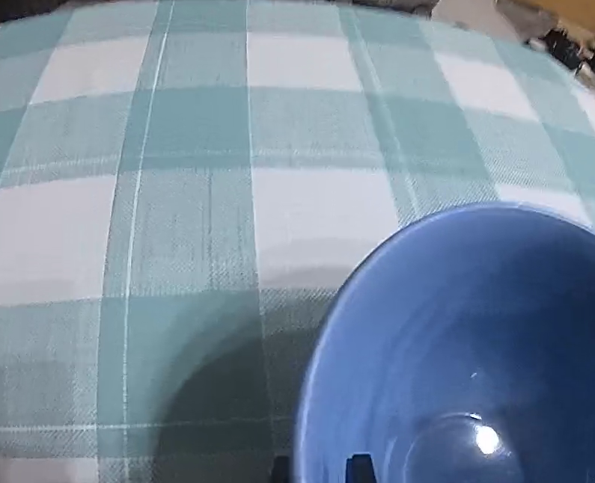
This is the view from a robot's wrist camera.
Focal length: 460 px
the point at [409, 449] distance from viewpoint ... 162 millimeters
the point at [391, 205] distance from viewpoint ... 251 millimeters
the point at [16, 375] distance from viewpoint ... 172 millimeters
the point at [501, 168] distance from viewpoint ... 287 millimeters
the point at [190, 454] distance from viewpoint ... 165 millimeters
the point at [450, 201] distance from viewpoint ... 261 millimeters
